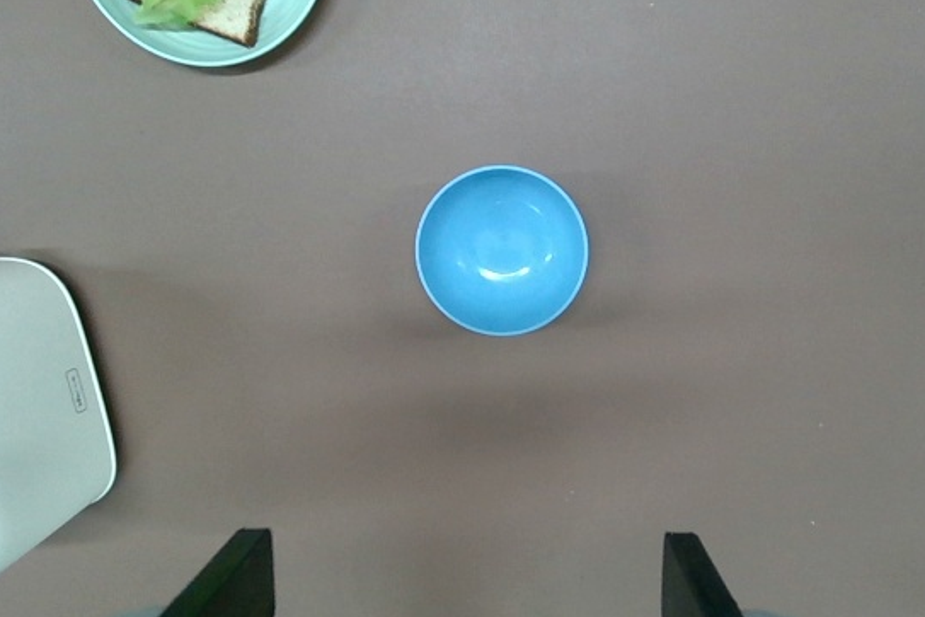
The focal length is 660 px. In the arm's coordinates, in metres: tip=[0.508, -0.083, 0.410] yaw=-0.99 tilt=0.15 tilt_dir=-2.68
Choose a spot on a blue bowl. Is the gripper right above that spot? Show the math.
Blue bowl: at (501, 237)
Spot straight below the gripper: (508, 260)
Offset right in the picture ~ -0.005 m
Offset up in the picture ~ 0.019 m
Picture right, in the arm's axes = (cos(yaw), sin(yaw)) = (cos(-0.99), sin(-0.99)) = (0.549, -0.836)
Picture up, in the arm's axes = (-sin(yaw), cos(yaw)) = (0.836, 0.549)
Move = offset right * picture right + offset up * picture up = -0.005 * (0.549, -0.836) + 0.019 * (0.836, 0.549) = (0.013, 0.015) m
New position = tip + move = (0.508, -0.083) + (0.013, 0.015) = (0.521, -0.068) m
Length of the move = sqrt(0.013**2 + 0.015**2) = 0.01985 m
Lined up (within 0.02 m)? 0.01985 < 0.02, so yes
